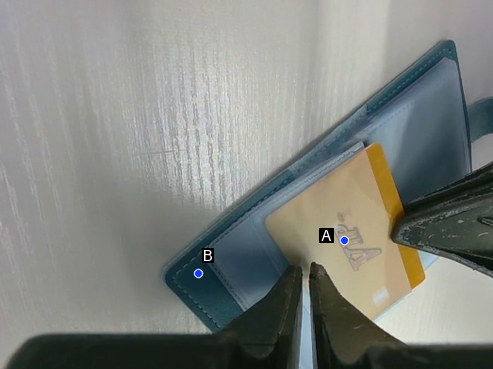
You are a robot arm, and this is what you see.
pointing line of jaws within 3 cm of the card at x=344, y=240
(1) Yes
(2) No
1
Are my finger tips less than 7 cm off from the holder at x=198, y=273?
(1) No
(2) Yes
2
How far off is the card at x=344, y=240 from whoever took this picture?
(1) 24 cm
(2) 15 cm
2
